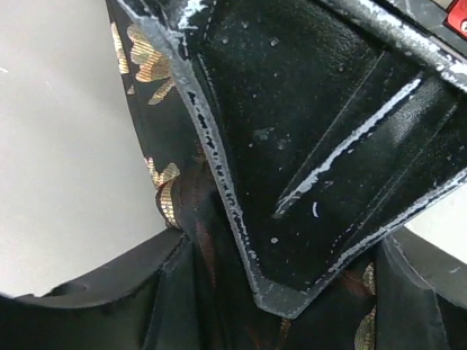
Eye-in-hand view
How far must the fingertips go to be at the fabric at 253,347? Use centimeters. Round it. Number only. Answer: 5
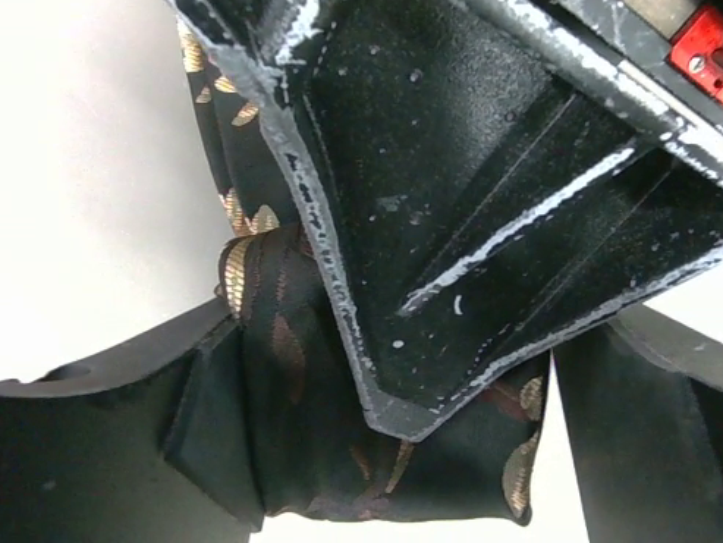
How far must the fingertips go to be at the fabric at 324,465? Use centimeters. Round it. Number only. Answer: 6
